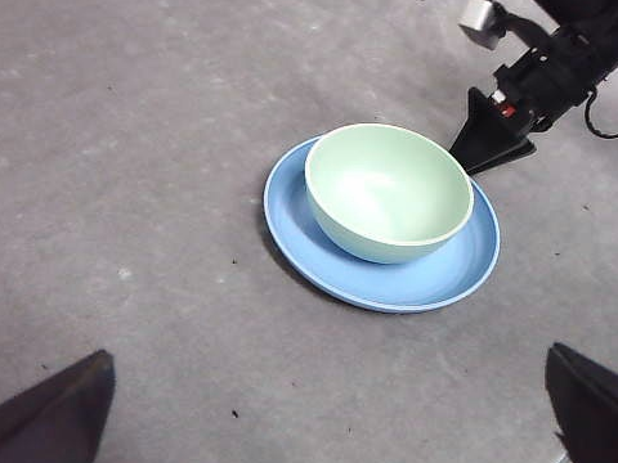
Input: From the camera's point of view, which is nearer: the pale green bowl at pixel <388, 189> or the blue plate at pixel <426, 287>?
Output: The blue plate.
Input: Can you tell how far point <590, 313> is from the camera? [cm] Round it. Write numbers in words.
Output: Forty-eight centimetres.
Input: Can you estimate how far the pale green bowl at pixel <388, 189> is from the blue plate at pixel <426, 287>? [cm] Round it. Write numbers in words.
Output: Eleven centimetres.
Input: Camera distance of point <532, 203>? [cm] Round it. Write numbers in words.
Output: Fifty-five centimetres.
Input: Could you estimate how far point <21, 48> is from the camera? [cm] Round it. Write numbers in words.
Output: Sixty centimetres.
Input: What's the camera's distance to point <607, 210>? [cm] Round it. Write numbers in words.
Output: Fifty-six centimetres.
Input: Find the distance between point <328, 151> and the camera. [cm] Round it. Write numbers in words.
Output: Fifty centimetres.
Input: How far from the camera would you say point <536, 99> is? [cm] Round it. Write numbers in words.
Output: Forty-eight centimetres.
